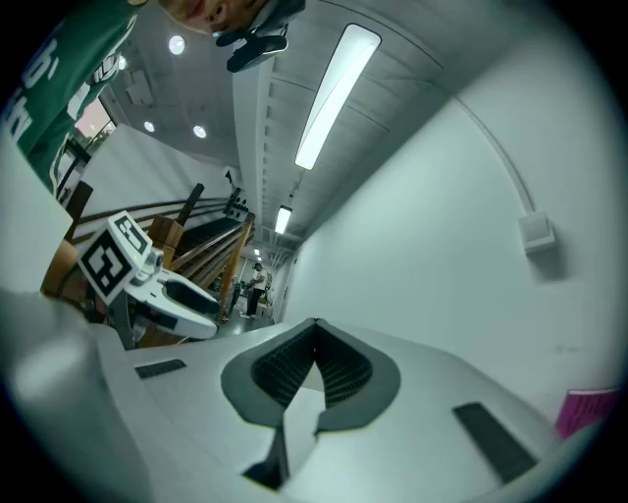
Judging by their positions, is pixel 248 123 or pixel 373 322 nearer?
pixel 373 322

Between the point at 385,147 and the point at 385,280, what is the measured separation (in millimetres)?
1094

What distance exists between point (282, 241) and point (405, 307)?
371.4 centimetres

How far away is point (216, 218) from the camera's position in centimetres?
404.2

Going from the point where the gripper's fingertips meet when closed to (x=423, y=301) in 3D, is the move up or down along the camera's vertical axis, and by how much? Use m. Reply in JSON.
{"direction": "down", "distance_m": 0.134}

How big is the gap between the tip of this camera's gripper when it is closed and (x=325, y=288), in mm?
1315

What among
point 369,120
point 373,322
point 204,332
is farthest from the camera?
point 369,120

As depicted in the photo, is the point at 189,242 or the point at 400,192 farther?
the point at 189,242

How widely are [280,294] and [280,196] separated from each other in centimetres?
267.8

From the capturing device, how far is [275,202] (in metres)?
2.751

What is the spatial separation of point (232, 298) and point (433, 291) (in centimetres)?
388.8

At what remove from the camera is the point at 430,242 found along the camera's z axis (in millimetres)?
490

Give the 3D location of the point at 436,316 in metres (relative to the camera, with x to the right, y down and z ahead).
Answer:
(0.395, 0.221, 0.377)

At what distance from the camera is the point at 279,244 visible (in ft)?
13.027

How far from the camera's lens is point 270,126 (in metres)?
1.260

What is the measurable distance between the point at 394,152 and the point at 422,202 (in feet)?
1.892

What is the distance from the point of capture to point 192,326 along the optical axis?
13.1 cm

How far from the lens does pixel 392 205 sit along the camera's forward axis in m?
0.783

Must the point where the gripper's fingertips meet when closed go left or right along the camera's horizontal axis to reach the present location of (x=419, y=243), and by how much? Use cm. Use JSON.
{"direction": "right", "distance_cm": 44.3}

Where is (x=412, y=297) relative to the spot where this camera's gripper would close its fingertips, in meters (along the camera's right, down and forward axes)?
(0.385, 0.133, 0.390)

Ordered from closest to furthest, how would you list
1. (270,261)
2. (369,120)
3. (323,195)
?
(369,120) < (323,195) < (270,261)

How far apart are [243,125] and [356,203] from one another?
1.331 meters

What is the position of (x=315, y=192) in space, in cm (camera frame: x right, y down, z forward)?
(1.0, -86.7, 216.6)

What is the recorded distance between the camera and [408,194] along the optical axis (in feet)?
2.214

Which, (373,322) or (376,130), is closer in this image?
(373,322)

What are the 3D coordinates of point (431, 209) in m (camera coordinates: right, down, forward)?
(0.488, -0.165, 0.516)

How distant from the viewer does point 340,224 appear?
1553 mm
